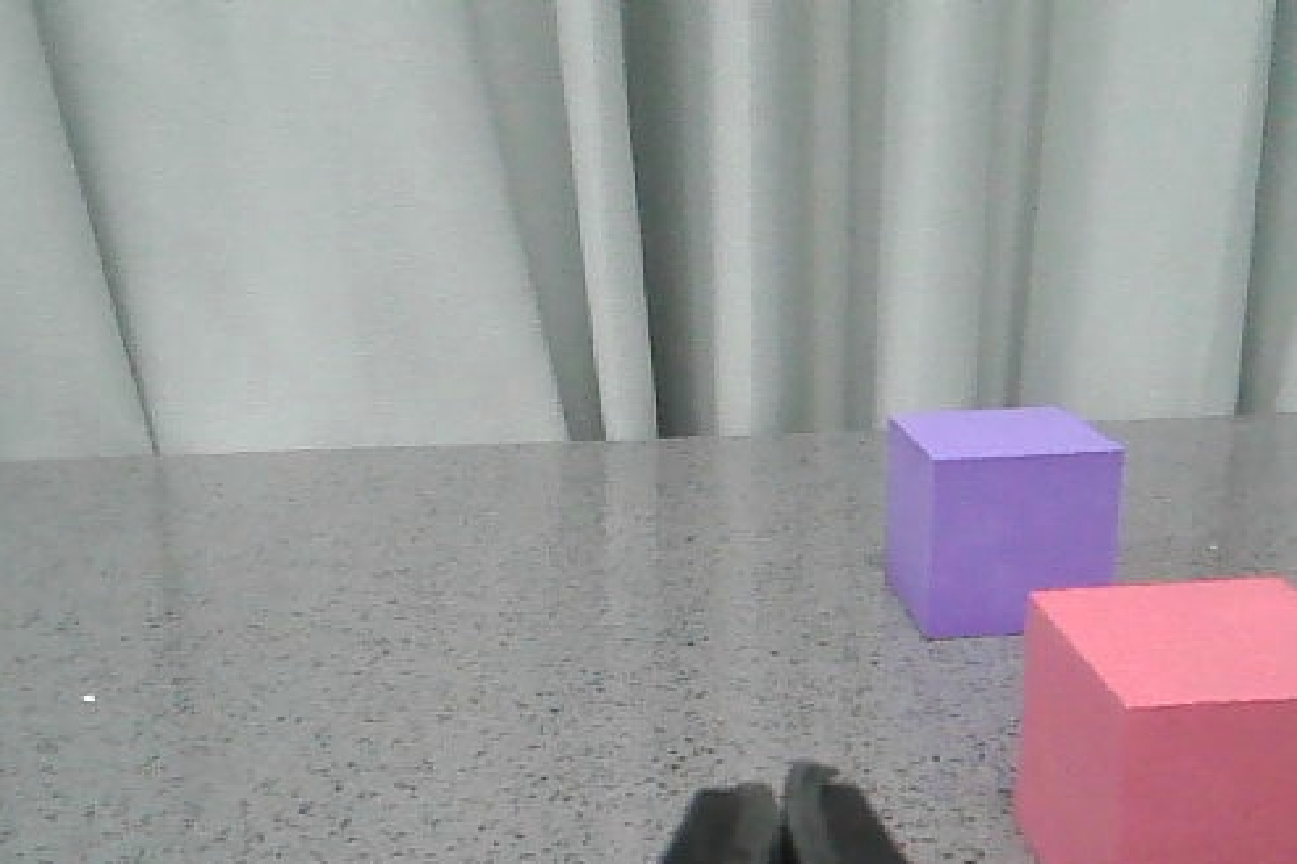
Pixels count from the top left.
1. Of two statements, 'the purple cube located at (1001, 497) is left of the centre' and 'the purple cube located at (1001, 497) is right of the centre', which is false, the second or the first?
the first
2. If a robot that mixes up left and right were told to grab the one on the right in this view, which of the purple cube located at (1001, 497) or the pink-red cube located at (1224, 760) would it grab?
the purple cube
